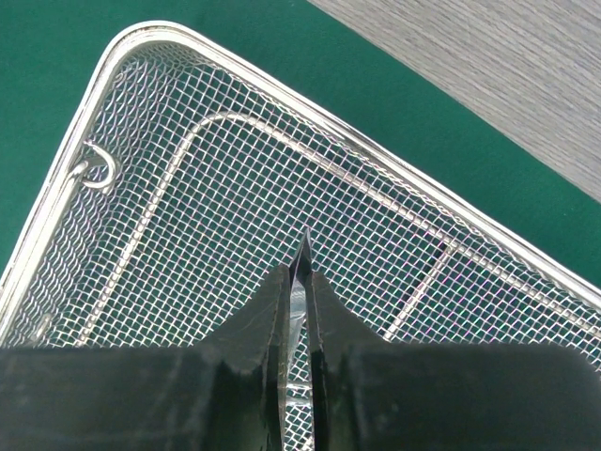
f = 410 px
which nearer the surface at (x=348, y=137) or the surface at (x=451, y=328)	The surface at (x=348, y=137).
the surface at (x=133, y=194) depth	22.6 centimetres.
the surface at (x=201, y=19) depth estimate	20.9 centimetres.
